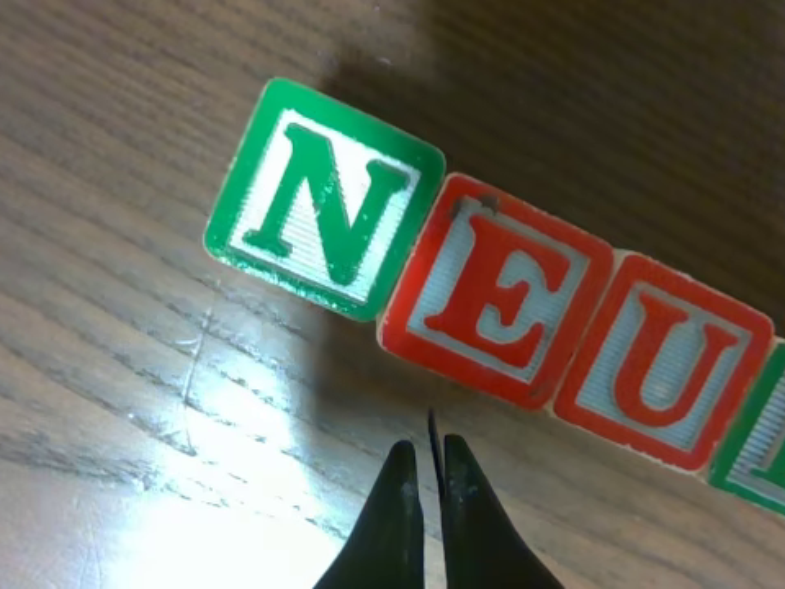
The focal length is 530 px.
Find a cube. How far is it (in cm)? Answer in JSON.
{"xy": [331, 185], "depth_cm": 8.0}
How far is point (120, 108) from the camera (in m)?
0.105
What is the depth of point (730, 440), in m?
0.089
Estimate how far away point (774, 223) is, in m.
0.117
